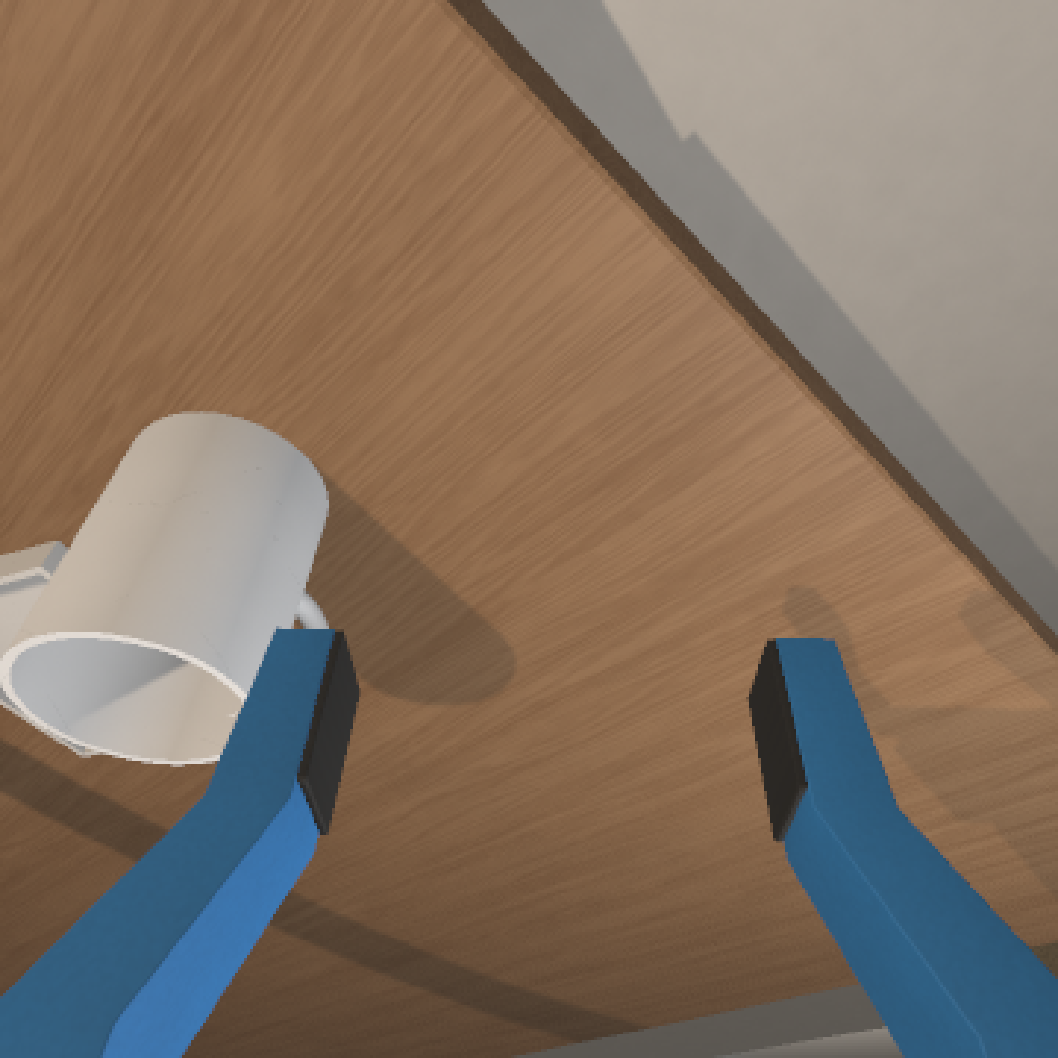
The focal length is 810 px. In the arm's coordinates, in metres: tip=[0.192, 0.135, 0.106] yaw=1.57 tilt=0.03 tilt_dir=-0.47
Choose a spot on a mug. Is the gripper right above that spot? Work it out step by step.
Mug: at (171, 583)
Going straight down, the gripper lands at: (571, 188)
Gap right in the image ≈ -0.117 m
Gap up in the image ≈ -0.089 m
Image right, in the arm's axes = (cos(yaw), sin(yaw)) = (cos(1.57), sin(1.57)) = (0.001, 1.000)
Image up, in the arm's axes = (-sin(yaw), cos(yaw)) = (-1.000, 0.001)
Move = gap right · image right + gap up · image up = -0.117 · (0.001, 1.000) + (-0.089) · (-1.000, 0.001) = (0.089, -0.117) m
Goal = tip + move = (0.192, 0.135) + (0.089, -0.117) = (0.281, 0.018) m
Distance to move = √(0.089² + (-0.117)²) = 0.147 m
Lined up (within 0.02 m)? 0.147 ≥ 0.02, so no
